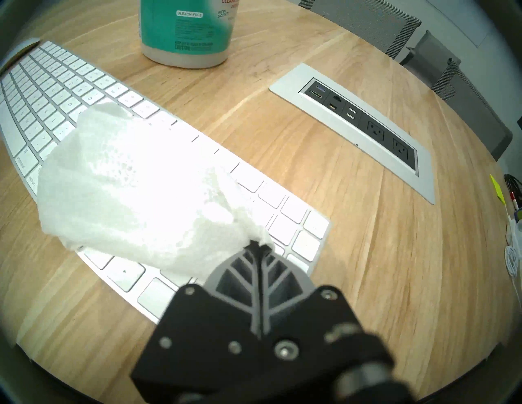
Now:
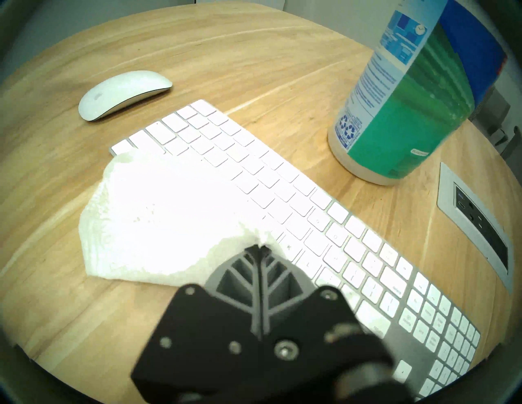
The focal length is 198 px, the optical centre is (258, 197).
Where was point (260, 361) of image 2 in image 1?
on the gripper
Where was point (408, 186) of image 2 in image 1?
[230, 72]
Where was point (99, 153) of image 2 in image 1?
out of view
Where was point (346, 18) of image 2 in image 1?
out of view
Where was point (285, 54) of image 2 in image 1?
out of view
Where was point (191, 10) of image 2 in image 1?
out of view
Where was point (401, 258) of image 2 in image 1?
[164, 113]
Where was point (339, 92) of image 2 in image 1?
hidden
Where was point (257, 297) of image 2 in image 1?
on the gripper
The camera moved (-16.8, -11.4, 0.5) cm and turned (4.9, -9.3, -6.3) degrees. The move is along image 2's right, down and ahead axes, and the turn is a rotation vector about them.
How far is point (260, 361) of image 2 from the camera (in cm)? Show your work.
Same point in image 1: it moves with the camera, so can't triangulate
Depth by eye ~ 4.4 cm
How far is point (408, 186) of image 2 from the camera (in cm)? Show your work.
Same point in image 1: (230, 72)
Lens distortion: too large to triangulate
Depth by eye ~ 22.8 cm
